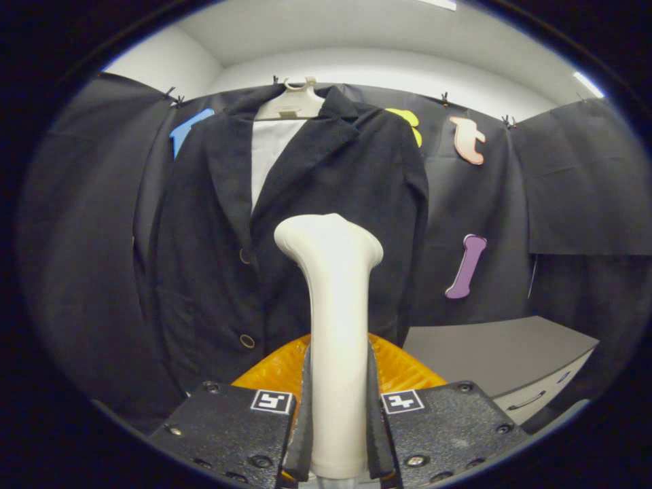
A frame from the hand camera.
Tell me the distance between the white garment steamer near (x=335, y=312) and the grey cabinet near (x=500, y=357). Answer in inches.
15.7
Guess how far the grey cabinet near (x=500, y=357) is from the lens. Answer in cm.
25.2
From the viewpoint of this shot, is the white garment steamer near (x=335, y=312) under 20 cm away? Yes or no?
Yes.
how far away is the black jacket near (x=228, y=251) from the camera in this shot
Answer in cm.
24.6
